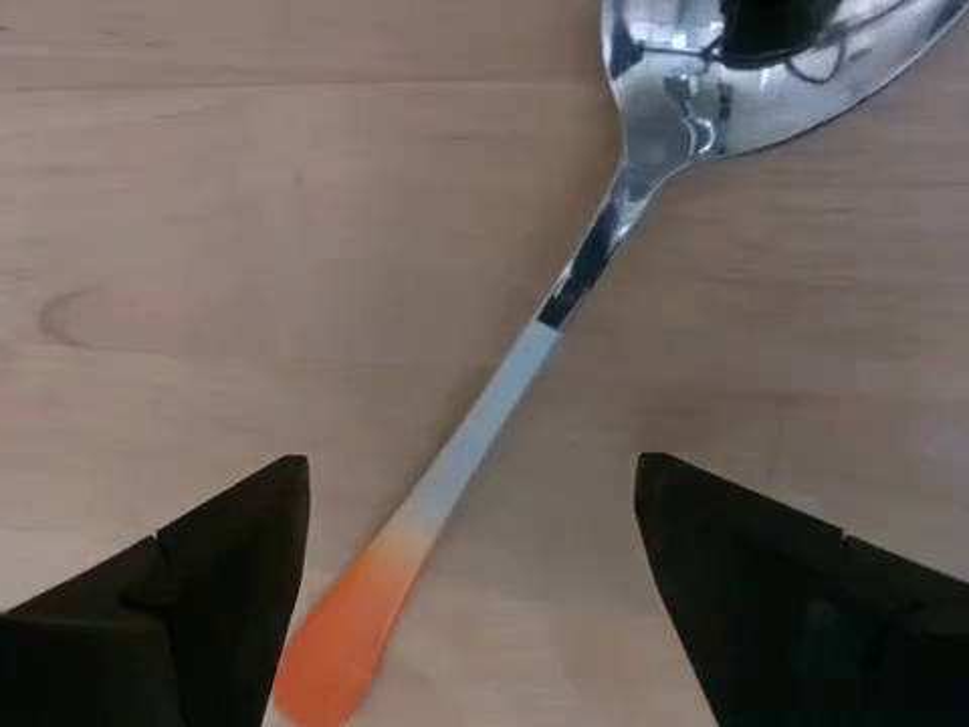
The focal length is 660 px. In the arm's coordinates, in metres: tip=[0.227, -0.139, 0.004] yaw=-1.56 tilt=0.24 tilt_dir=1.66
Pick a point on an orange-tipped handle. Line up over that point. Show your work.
Orange-tipped handle: at (554, 332)
Spot straight below the gripper: (480, 443)
Offset right in the picture ≈ 0.011 m
Offset up in the picture ≈ 0.023 m
Picture right, in the arm's axes = (cos(yaw), sin(yaw)) = (cos(-1.56), sin(-1.56)) = (0.011, -1.000)
Picture up, in the arm's axes = (-sin(yaw), cos(yaw)) = (1.000, 0.011)
Move = offset right × picture right + offset up × picture up = 0.011 × (0.011, -1.000) + 0.023 × (1.000, 0.011) = (0.023, -0.011) m
New position = tip + move = (0.227, -0.139) + (0.023, -0.011) = (0.250, -0.150) m
Length of the move = √(0.023² + (-0.011)²) = 0.025 m
Lined up before moving (within 0.02 m)? 0.025 ≥ 0.02, so no
